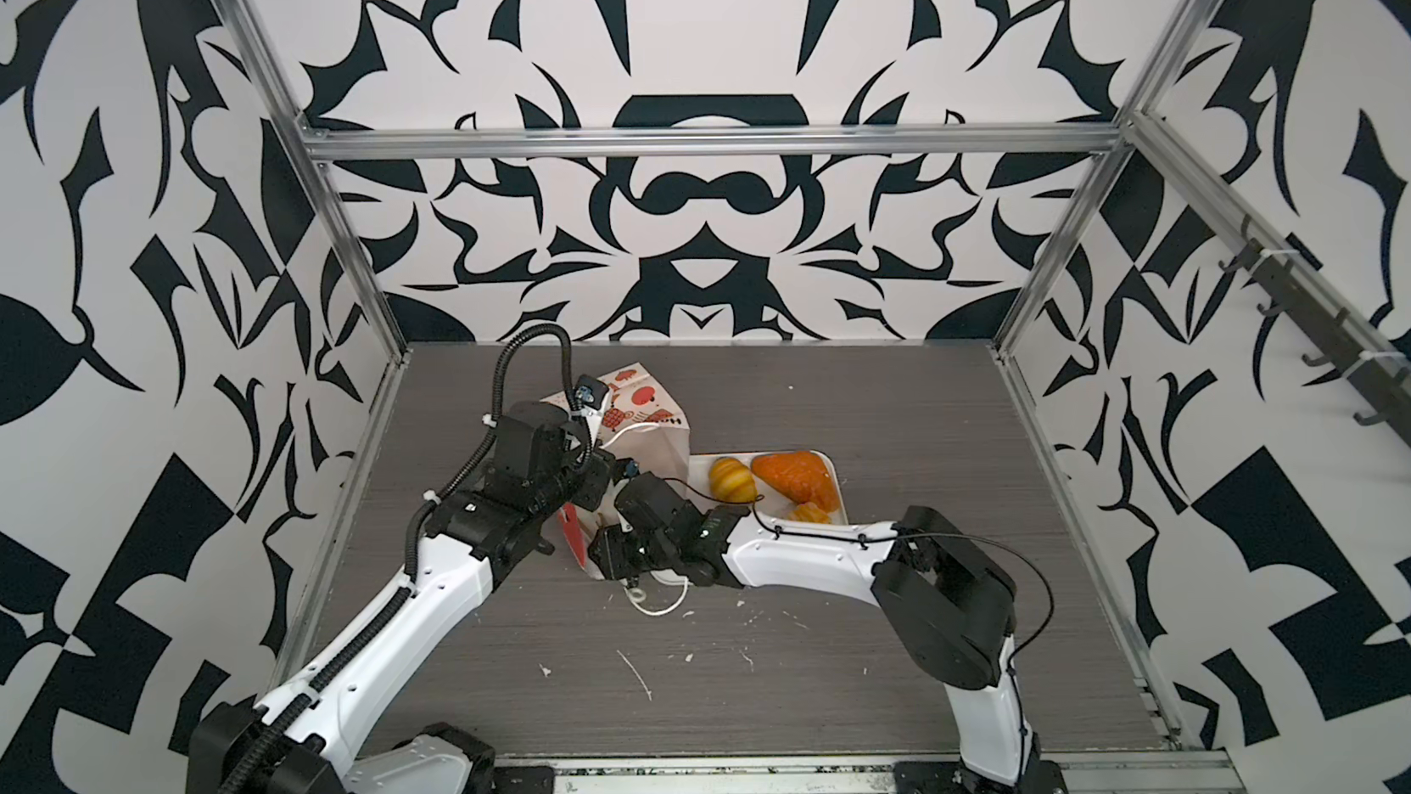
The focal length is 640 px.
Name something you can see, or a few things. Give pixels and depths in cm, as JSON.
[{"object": "aluminium cage frame", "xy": [1134, 138], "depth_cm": 90.2}]
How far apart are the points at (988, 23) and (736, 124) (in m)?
0.349
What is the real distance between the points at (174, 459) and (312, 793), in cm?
52.3
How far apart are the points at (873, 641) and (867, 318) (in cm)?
61.8
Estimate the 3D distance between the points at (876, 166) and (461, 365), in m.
0.824
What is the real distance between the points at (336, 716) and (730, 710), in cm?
52.8
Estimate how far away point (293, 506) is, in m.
0.958
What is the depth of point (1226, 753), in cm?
78.3
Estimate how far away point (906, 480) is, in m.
1.049
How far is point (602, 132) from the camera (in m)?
0.958
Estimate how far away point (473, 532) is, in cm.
55.6
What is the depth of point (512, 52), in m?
0.867
